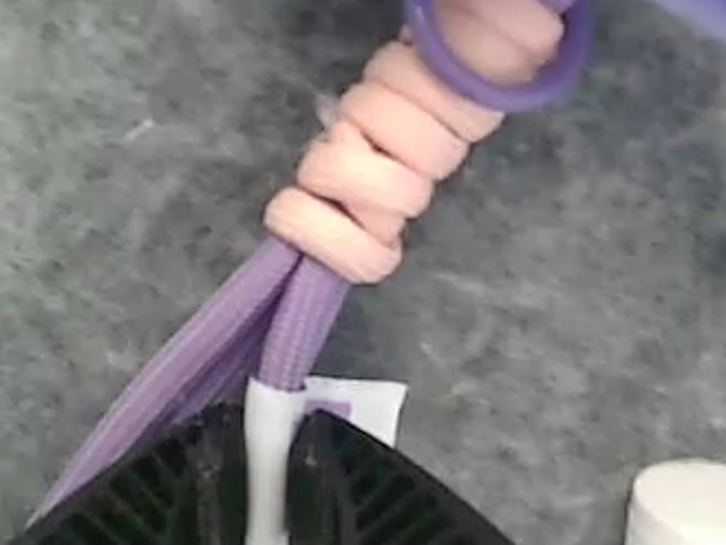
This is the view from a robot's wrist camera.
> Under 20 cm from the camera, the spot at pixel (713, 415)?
Yes
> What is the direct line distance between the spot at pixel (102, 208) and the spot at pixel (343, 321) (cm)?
Approx. 3.4 cm
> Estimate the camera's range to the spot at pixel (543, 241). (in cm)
Approx. 12.8 cm
